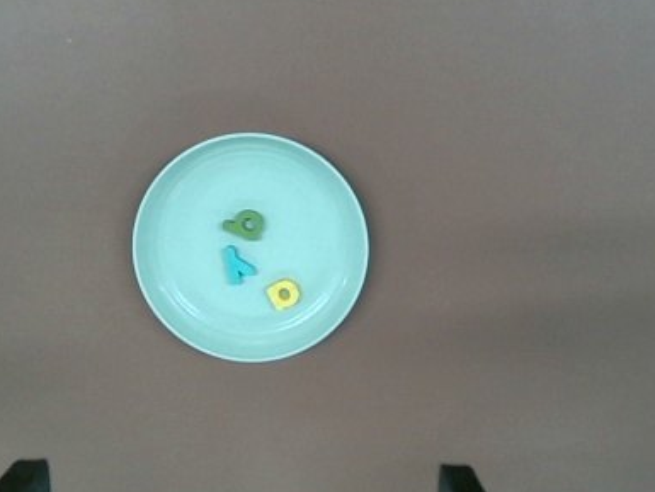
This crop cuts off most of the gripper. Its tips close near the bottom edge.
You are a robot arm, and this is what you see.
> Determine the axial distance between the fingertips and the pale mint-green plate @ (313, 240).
41.3 centimetres.
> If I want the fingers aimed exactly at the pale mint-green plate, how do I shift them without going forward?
3.2 centimetres to the right, 1.1 centimetres up.
